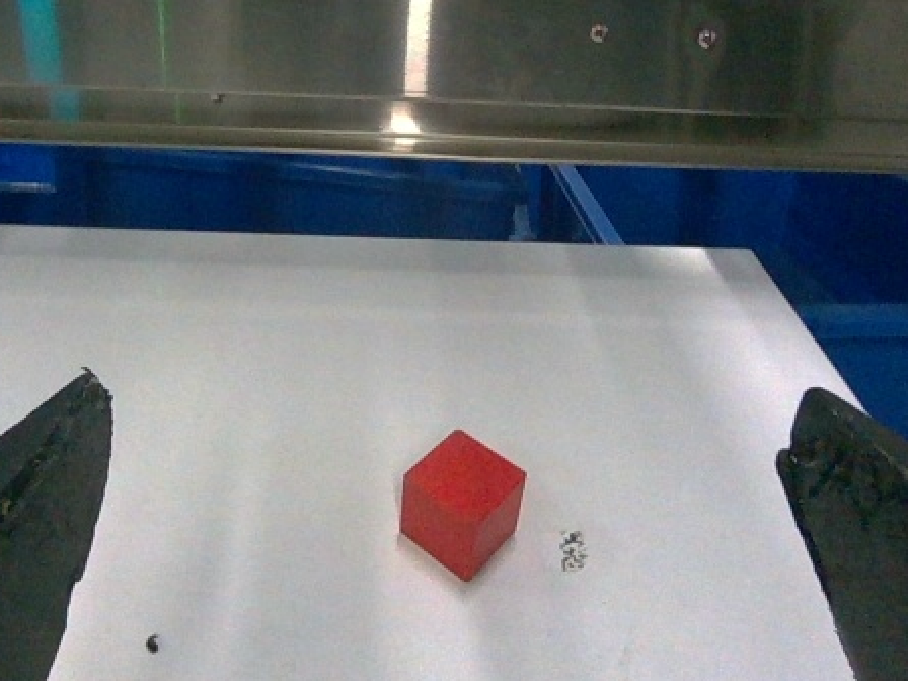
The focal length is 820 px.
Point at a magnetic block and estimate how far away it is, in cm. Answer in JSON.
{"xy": [461, 503], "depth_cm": 30.8}
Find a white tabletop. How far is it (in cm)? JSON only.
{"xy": [219, 331], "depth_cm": 45.2}
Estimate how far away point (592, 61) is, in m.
0.438
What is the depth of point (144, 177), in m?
0.819
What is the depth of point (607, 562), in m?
0.329
